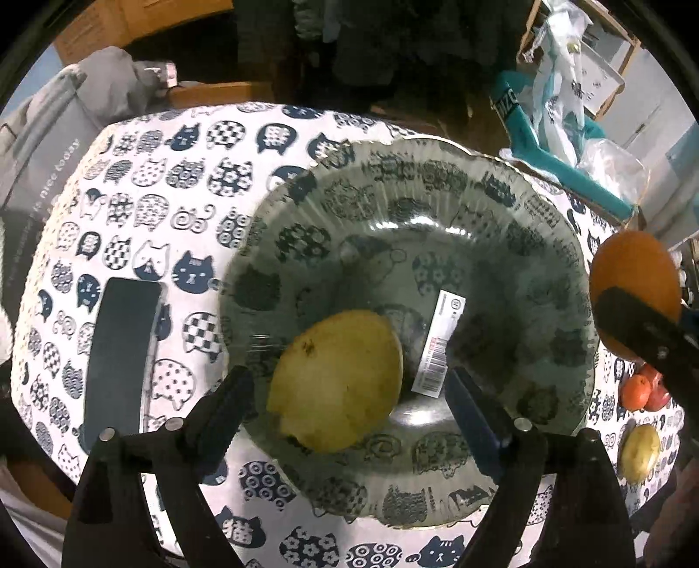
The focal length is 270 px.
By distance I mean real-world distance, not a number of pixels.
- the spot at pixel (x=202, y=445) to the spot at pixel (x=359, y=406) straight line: 6.8 centimetres.
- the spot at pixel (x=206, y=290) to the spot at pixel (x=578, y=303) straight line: 30.6 centimetres.
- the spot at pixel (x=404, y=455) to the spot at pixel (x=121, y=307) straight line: 24.7 centimetres.
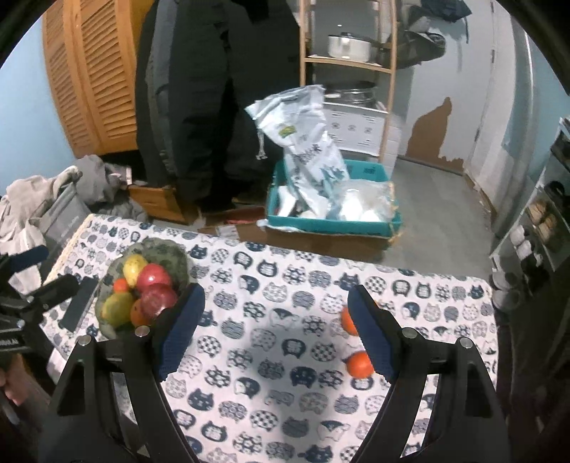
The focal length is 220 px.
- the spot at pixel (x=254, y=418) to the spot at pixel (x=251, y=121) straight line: 64.6 centimetres.
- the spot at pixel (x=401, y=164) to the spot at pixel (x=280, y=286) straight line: 144.5 centimetres.
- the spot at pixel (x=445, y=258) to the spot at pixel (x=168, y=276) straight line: 111.4 centimetres.
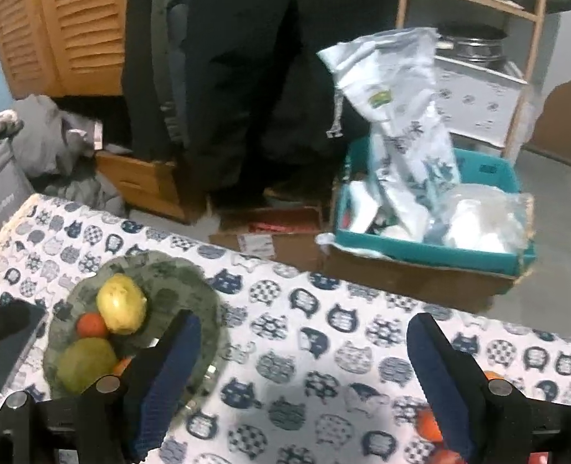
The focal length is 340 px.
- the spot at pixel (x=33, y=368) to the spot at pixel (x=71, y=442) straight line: 43.8 centimetres.
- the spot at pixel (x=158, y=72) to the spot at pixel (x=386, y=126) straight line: 41.6 centimetres.
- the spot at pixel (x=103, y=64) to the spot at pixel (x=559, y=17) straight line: 123.2 centimetres.
